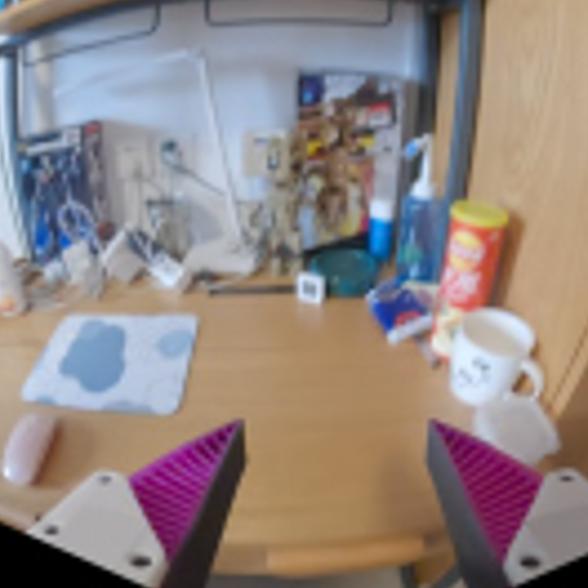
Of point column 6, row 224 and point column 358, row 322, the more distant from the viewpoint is point column 6, row 224.
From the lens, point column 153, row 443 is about 0.41 metres away.
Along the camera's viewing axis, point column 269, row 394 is 0.48 metres out.
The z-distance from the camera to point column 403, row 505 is 0.33 metres.
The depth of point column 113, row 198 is 0.84 metres.
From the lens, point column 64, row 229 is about 0.79 metres away.
